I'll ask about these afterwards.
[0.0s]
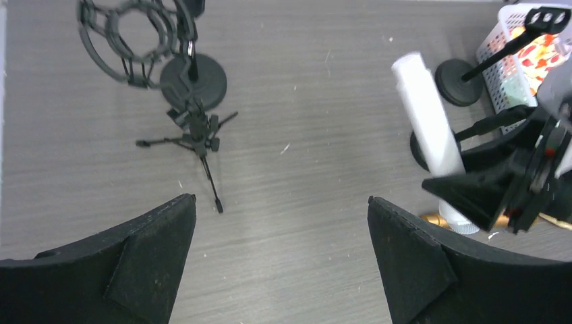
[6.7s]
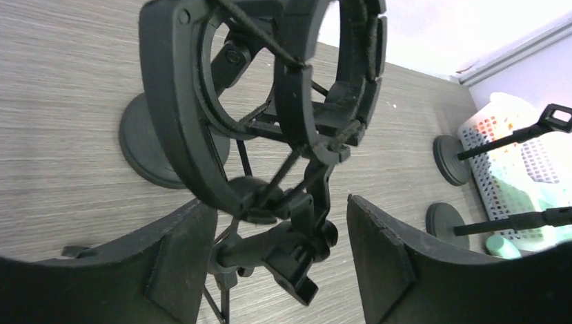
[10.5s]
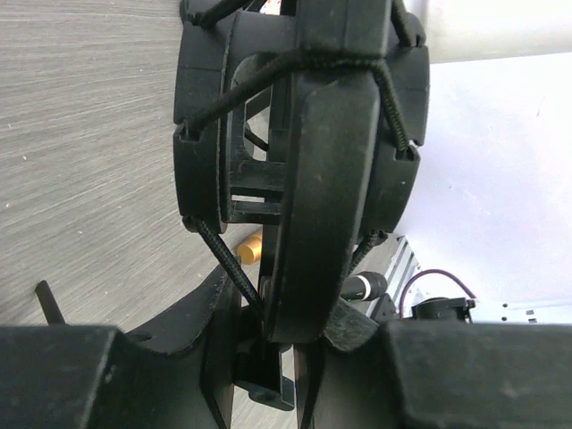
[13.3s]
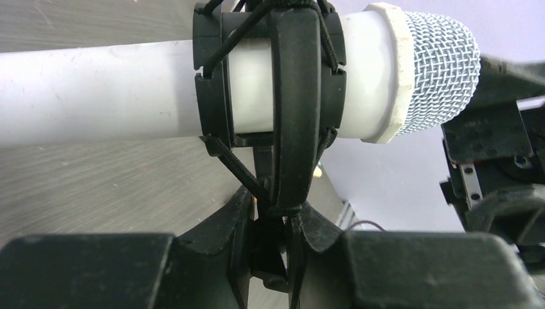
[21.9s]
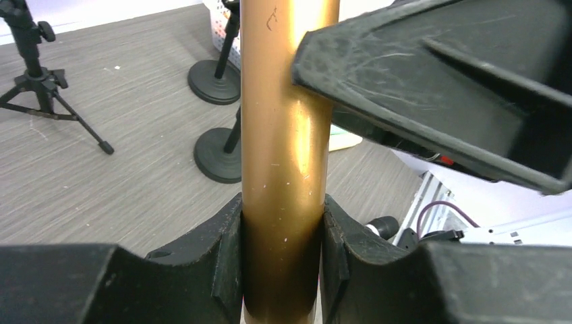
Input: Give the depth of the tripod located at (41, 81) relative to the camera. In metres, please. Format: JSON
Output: {"answer_m": 0.359}
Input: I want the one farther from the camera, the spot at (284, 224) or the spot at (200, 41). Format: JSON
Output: {"answer": "spot at (200, 41)"}
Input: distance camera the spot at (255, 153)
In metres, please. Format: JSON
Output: {"answer_m": 0.100}
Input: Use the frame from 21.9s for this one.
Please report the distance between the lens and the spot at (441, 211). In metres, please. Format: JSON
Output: {"answer_m": 0.687}
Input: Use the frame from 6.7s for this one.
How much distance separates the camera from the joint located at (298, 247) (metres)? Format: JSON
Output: {"answer_m": 0.129}
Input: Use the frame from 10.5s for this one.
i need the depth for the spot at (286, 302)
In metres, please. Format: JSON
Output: {"answer_m": 0.072}
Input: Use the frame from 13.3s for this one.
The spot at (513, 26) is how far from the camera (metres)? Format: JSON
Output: {"answer_m": 0.590}
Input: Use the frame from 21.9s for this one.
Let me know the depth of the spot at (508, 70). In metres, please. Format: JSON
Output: {"answer_m": 0.082}
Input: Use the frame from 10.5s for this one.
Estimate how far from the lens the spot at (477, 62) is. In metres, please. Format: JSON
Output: {"answer_m": 0.681}
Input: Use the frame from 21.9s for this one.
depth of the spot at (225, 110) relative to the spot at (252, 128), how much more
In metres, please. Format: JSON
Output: {"answer_m": 0.478}
